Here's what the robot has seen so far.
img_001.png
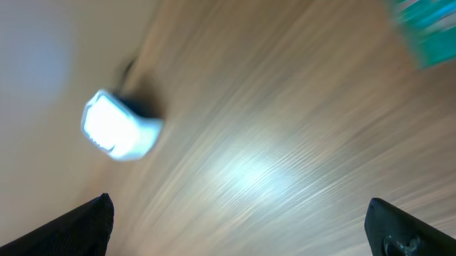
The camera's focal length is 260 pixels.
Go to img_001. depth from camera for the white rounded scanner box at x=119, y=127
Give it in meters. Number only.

0.484

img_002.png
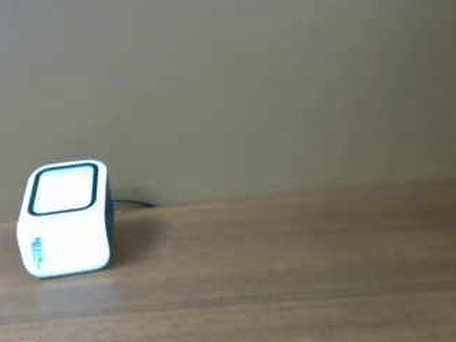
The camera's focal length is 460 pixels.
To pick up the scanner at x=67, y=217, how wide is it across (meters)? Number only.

0.095

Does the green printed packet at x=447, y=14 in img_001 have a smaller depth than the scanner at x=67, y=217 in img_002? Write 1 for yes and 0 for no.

1

